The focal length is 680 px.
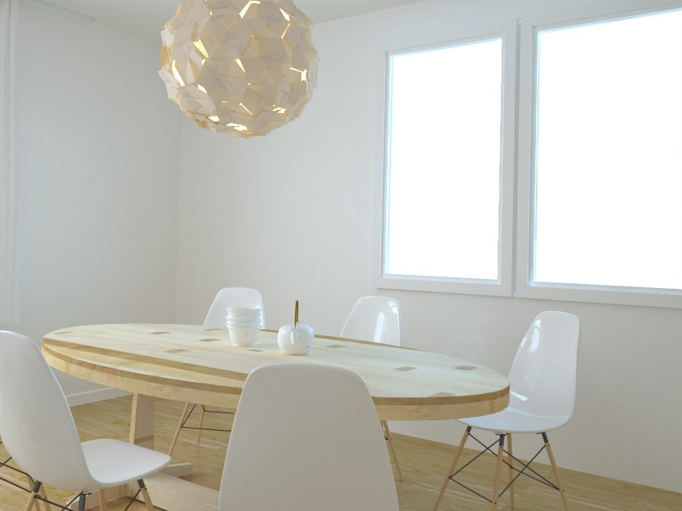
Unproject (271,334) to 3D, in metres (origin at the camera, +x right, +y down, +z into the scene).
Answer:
(-0.33, 0.38, 3.27)

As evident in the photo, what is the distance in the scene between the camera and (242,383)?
211cm

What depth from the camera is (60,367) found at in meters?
2.57

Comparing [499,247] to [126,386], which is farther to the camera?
[499,247]

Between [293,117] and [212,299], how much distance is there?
274 centimetres

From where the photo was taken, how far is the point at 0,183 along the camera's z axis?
4.17 m

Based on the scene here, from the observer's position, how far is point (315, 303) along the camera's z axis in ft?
15.2

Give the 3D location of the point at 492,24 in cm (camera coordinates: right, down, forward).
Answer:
(88, -133, 386)

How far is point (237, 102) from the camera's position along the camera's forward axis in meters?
2.51

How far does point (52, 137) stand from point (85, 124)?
0.91 feet

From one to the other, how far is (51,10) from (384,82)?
2296 millimetres

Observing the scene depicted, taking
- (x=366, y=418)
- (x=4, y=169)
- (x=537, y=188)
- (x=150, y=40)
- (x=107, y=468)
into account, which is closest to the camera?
(x=366, y=418)

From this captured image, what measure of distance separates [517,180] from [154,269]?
2.89 metres

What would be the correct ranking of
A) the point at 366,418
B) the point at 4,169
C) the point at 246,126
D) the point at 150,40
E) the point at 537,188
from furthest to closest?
the point at 150,40 > the point at 4,169 > the point at 537,188 > the point at 246,126 > the point at 366,418

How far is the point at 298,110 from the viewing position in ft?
8.98

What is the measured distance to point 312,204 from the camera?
4666mm

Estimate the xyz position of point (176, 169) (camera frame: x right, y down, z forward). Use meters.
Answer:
(-1.32, -0.69, 5.41)

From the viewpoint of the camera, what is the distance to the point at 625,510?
10.2 ft

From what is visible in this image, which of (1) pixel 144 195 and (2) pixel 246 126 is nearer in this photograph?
(2) pixel 246 126

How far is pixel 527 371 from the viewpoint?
3.02 m

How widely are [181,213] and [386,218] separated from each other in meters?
1.94

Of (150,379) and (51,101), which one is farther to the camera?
(51,101)

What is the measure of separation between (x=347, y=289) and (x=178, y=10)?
2372mm
